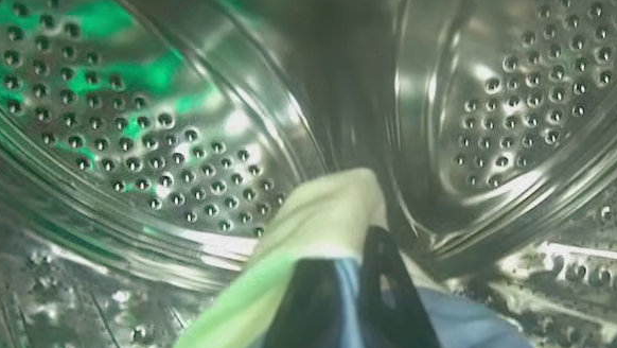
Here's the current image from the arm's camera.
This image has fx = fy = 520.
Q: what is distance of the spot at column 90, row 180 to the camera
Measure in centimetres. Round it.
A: 38
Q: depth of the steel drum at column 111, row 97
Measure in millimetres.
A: 349
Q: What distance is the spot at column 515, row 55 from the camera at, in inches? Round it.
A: 13
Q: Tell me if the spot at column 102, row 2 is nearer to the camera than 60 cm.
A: yes
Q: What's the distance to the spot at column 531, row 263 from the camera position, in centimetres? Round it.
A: 36
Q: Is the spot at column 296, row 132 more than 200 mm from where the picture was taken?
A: yes
